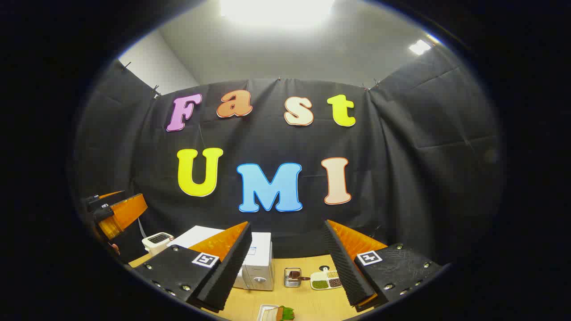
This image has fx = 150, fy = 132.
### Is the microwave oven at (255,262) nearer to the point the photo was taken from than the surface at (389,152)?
Yes

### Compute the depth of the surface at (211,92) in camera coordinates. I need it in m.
Approx. 0.785 m

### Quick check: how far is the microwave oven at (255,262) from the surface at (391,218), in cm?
Approx. 81.0 cm

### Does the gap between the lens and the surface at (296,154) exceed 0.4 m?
Yes

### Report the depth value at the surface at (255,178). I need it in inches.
Approx. 29.8 in

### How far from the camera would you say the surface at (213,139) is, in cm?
Approx. 73.9 cm

